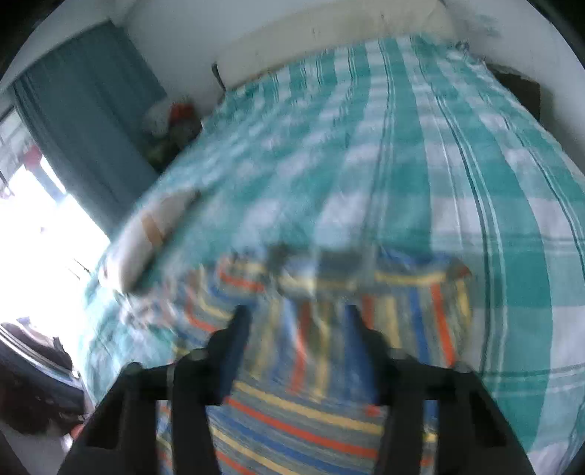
nearest pick (point (230, 297), point (148, 96)): point (230, 297)
depth reading for point (155, 90): 1.55 metres
less depth (point (336, 188) vs point (178, 121)): point (336, 188)
point (163, 88) camera range: 1.62 metres
point (147, 189) depth estimate: 1.59 metres
distance point (148, 96) to point (178, 121): 0.45 metres
straight-line distance point (147, 189) to point (155, 90): 1.01 metres
